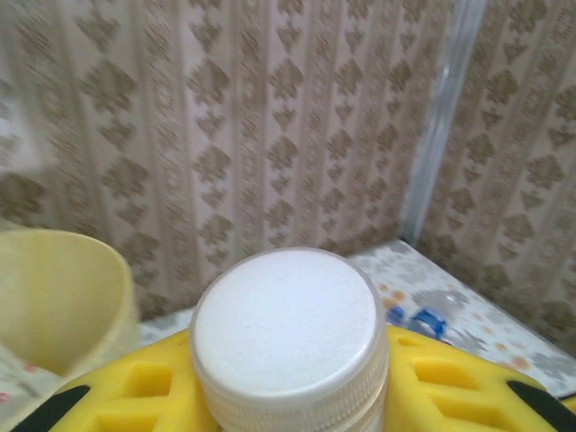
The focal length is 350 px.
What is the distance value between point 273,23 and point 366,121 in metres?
0.297

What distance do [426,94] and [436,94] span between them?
1.28 inches

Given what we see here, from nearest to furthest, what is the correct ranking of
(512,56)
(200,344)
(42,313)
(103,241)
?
(200,344)
(42,313)
(103,241)
(512,56)

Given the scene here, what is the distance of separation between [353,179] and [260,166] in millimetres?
254

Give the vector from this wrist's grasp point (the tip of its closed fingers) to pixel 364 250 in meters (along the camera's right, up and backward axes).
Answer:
(0.194, -0.056, -0.835)

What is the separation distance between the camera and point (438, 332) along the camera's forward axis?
0.631m

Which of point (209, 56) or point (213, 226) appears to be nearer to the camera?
point (209, 56)

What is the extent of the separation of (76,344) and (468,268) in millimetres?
849

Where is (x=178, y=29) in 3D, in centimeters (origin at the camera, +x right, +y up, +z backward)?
(-15.7, 26.2, -48.5)

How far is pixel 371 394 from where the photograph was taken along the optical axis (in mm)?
62

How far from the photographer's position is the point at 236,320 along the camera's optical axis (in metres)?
0.066

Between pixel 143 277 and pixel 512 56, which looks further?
pixel 512 56

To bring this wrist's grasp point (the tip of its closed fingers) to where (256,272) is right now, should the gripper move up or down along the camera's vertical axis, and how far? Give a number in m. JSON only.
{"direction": "up", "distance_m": 0.022}

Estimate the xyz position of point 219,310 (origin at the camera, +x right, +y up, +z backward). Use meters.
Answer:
(-0.014, -0.019, -0.069)

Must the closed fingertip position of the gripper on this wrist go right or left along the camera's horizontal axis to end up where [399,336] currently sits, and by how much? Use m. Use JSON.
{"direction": "right", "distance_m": 0.024}

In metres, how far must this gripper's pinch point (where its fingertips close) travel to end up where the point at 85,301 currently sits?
0.426

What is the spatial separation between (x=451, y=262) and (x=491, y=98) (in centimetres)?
41.7

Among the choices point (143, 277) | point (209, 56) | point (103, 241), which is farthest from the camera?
point (143, 277)

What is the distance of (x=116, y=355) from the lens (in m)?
0.284

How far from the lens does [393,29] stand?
2.221 feet

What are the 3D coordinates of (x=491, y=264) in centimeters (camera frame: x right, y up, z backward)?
(47.9, -11.3, -82.9)

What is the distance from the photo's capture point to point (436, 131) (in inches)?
33.85

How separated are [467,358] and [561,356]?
79.9 centimetres

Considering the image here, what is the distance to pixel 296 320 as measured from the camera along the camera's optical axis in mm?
65

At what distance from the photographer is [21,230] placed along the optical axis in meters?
0.395

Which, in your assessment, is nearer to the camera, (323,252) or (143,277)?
(323,252)

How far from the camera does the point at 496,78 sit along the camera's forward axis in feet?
2.386
